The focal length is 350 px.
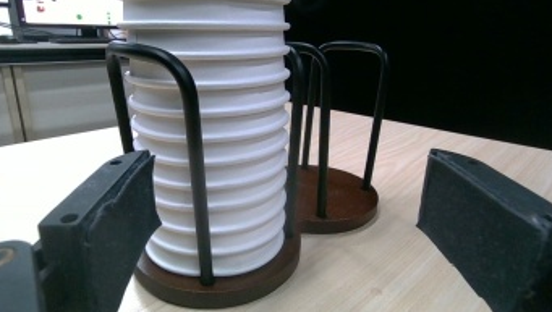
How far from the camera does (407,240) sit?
25.3cm

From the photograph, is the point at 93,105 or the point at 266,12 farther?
the point at 93,105

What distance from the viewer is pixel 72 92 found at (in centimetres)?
134.8

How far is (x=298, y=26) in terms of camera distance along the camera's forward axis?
1405 millimetres

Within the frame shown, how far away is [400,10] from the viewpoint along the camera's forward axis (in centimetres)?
102.3

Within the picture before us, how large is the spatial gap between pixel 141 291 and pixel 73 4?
68.70 inches

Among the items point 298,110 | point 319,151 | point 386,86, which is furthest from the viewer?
point 386,86

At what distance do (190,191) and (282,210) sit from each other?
0.210 feet

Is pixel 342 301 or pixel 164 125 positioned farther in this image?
pixel 342 301

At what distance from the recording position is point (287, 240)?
224mm

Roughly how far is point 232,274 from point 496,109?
0.882m

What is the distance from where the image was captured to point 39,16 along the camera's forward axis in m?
1.442

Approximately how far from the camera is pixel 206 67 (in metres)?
0.150

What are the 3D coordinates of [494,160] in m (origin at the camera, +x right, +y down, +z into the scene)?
(0.253, 0.005, 0.424)

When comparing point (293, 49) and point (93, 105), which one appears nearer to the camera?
point (293, 49)

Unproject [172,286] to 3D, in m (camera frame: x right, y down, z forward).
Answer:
(-0.054, 0.068, 0.179)

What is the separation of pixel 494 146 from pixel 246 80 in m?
0.436

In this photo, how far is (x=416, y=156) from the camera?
42.9 centimetres

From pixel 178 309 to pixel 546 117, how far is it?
888mm

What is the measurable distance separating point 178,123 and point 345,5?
3.862 feet

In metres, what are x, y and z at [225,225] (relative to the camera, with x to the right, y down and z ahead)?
(-0.026, 0.035, 0.178)

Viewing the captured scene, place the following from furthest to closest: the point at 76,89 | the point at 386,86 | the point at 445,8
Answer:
1. the point at 76,89
2. the point at 445,8
3. the point at 386,86

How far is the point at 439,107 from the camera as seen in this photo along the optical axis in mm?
971
